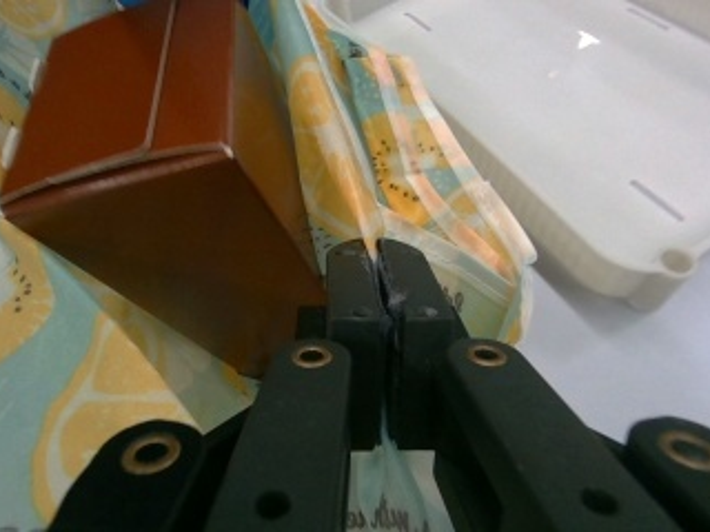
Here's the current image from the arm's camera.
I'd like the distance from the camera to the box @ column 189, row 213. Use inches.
4.1 in.

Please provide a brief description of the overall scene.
A black gripper extends into the view from the bottom, with its jaws at a piece of thin material printed with yellow fruit on a light blue-green background. A brown box rests on the patterned material to the left. A shallow white tray lies on a white surface to the right.

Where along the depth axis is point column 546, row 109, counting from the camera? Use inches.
Roughly 12.7 in.

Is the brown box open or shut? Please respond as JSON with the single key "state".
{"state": "shut"}

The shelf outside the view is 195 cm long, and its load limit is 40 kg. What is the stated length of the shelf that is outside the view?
195 cm

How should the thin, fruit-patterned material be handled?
Gently, to avoid tearing it.

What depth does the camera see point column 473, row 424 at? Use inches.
It's 2.5 in away.

